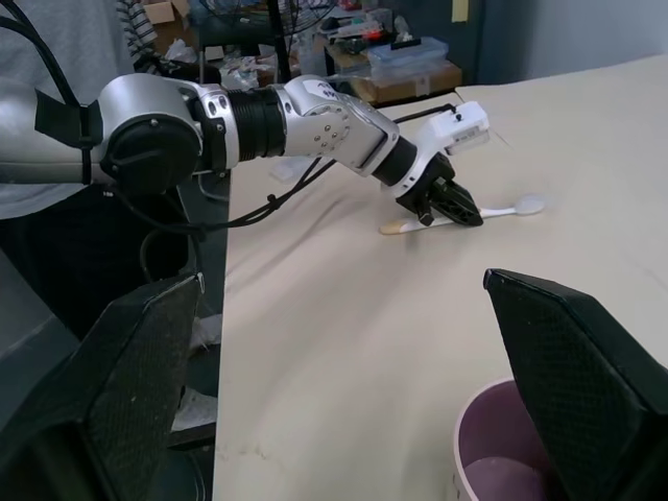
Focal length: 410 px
The range from the camera to point (291, 97) is 0.342 meters.
The segment joining point (137, 348) and point (276, 438) has a length of 0.252 meters.
Measured from the camera, the closer of point (565, 480) and point (276, 438) is point (565, 480).
The camera's distance to point (105, 331) comes out to 0.067 meters.
